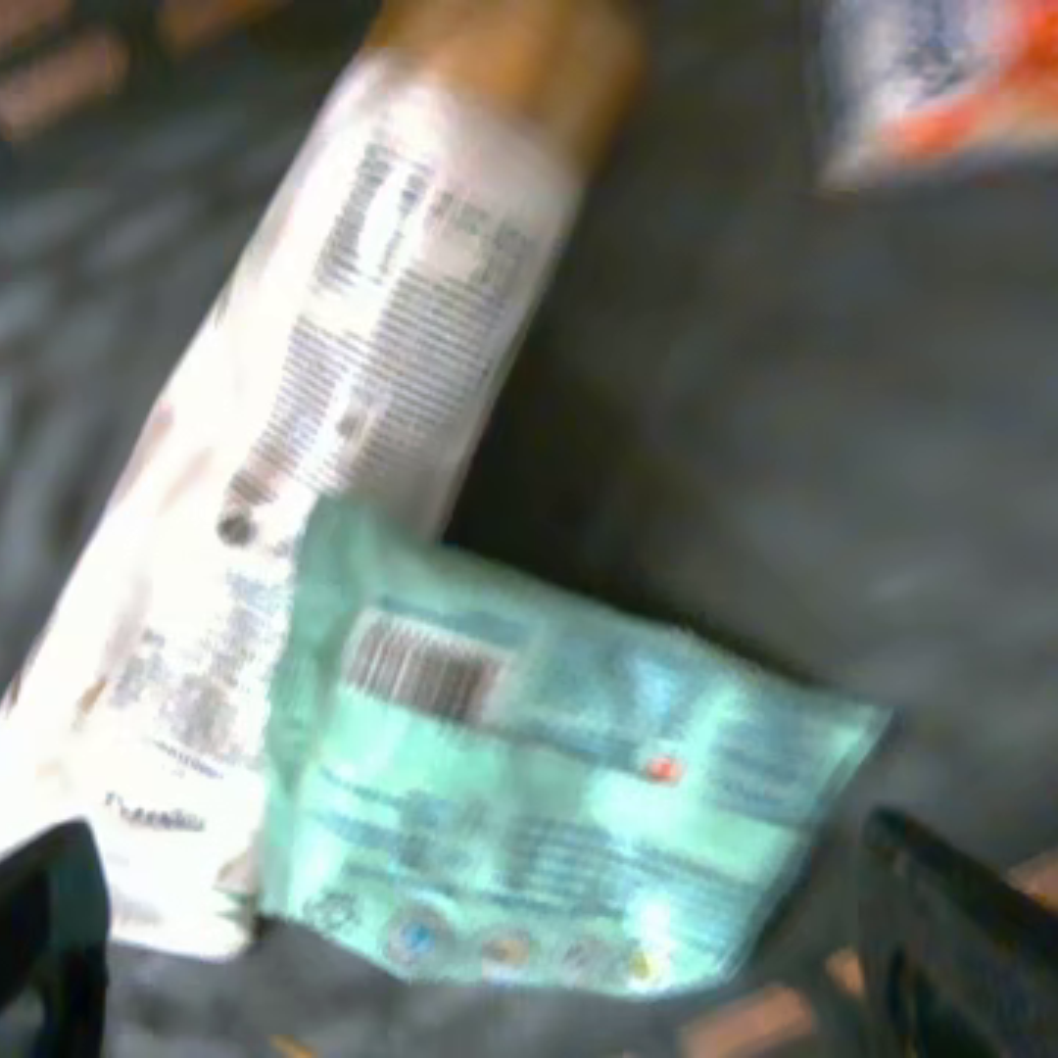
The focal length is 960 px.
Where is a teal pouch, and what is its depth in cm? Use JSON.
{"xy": [556, 780], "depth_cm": 17.6}
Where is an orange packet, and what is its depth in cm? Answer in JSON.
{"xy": [974, 77], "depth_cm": 17.9}
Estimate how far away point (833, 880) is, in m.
0.221
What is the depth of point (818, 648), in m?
0.216
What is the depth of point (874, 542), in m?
0.214
